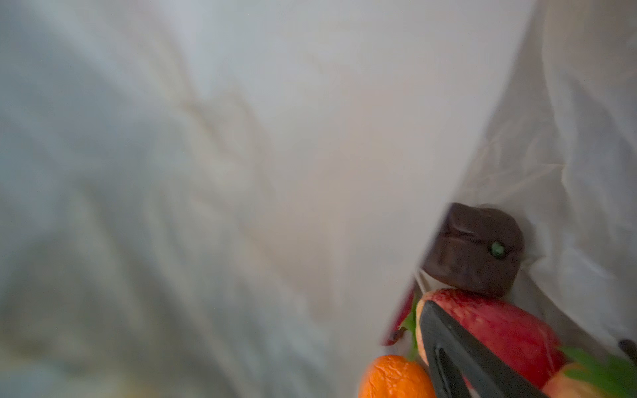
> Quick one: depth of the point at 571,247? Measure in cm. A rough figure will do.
13 cm.
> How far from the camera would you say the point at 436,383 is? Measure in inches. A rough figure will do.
3 in.
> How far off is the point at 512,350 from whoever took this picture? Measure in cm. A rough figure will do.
11 cm.
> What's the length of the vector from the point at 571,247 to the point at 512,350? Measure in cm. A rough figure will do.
7 cm.
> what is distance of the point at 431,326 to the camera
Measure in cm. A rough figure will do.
9 cm.
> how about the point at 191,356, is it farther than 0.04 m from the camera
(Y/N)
Y.
